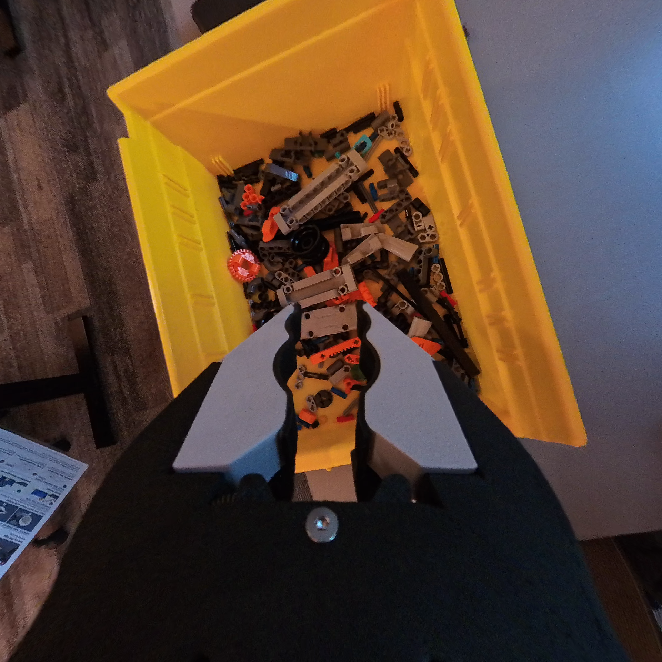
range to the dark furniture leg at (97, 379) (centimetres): 114
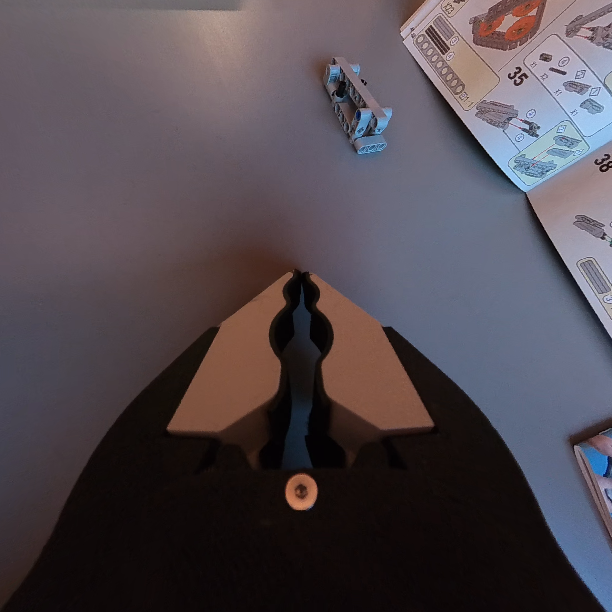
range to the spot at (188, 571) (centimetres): 4
